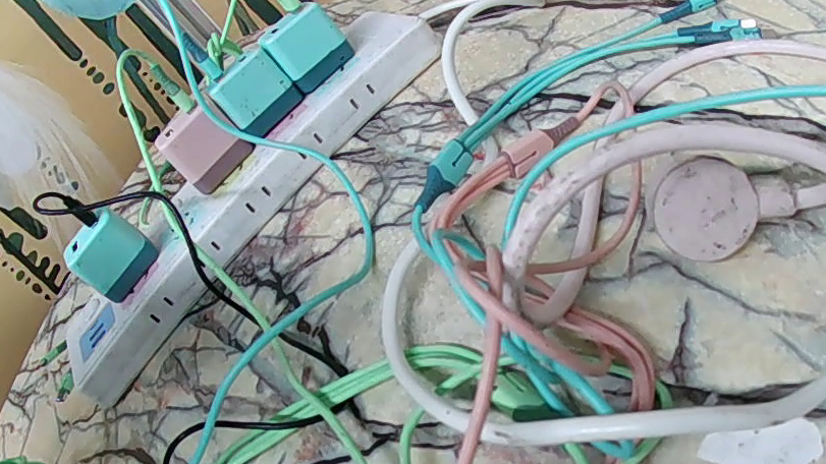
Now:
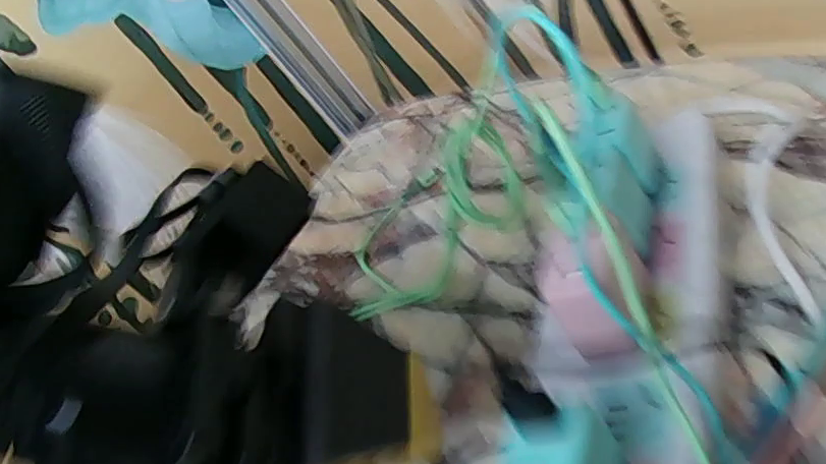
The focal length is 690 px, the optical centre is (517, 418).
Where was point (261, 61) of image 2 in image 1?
[129, 9]
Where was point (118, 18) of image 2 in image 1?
out of view
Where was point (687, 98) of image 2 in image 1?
out of view
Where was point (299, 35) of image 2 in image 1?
out of view
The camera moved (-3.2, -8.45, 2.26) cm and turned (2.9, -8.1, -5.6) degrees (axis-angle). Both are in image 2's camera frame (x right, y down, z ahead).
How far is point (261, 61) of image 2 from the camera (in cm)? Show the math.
Same point in image 1: (129, 9)
Lens distortion: too large to triangulate
Estimated depth: about 60.0 cm
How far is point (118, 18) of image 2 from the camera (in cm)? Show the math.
Same point in image 1: out of view, so can't triangulate
Estimated depth: about 47.5 cm
